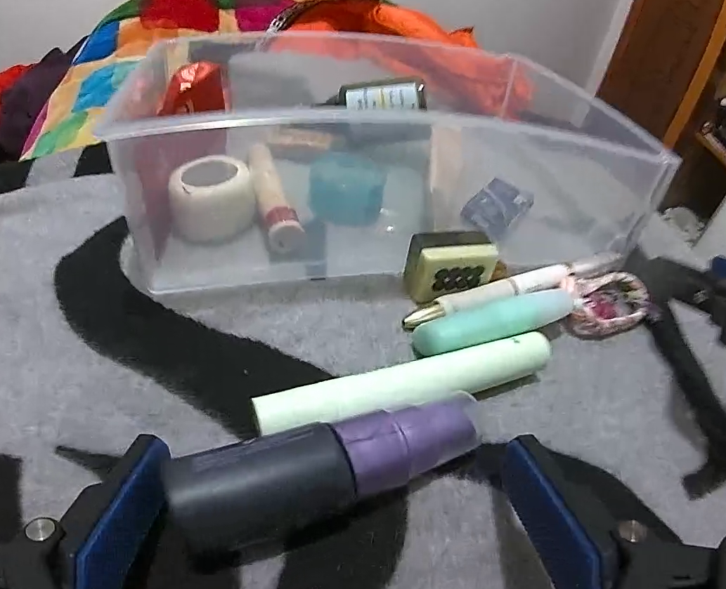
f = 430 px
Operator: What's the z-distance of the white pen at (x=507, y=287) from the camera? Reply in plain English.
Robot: It's about 0.177 meters away.
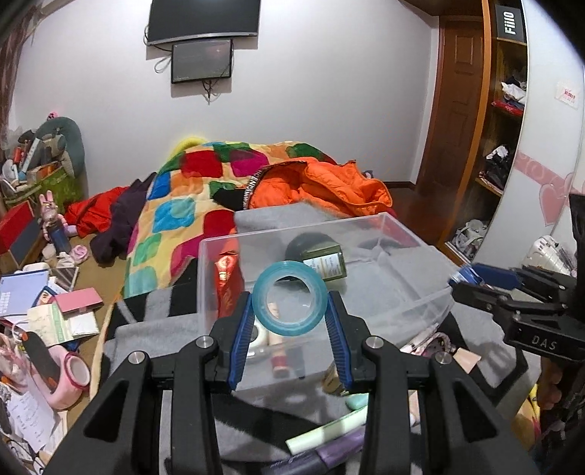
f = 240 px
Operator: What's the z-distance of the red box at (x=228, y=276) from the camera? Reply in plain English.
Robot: It's about 0.239 meters away.
